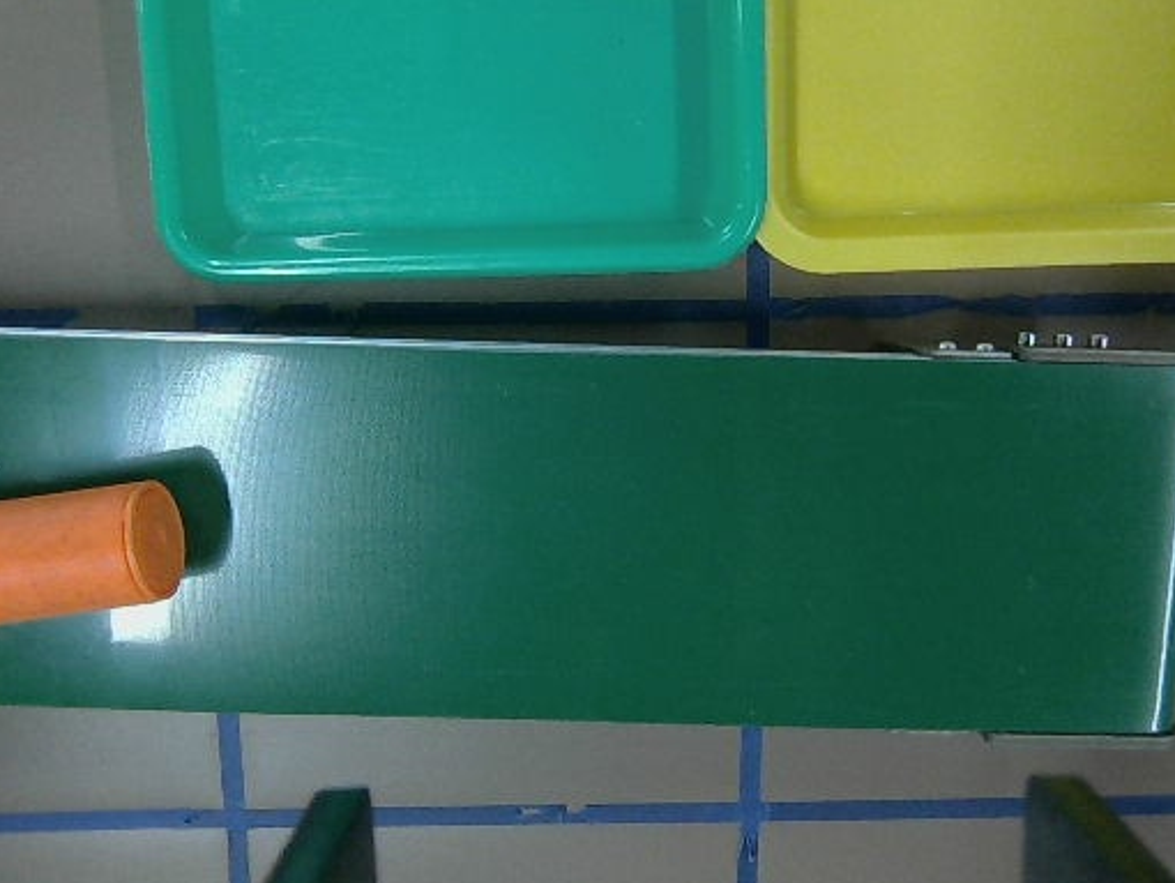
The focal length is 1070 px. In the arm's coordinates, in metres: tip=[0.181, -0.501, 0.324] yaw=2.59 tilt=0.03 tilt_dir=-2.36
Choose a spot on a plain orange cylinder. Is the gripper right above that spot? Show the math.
Plain orange cylinder: pixel (21, 559)
Going straight down, the gripper lands at: (641, 512)
Error right in the image ~ -0.226 m
Error up in the image ~ -0.006 m
Image right, in the arm's axes = (cos(yaw), sin(yaw)) = (cos(2.59), sin(2.59)) = (-0.852, 0.524)
Image up, in the arm's axes = (-sin(yaw), cos(yaw)) = (-0.524, -0.852)
Move = error right * image right + error up * image up = -0.226 * (-0.852, 0.524) + (-0.006) * (-0.524, -0.852) = (0.196, -0.113) m
Target = tip + move = (0.181, -0.501) + (0.196, -0.113) = (0.377, -0.614) m
Distance to move = sqrt(0.196**2 + (-0.113)**2) = 0.226 m
Lined up (within 0.02 m)? 0.226 >= 0.02, so no
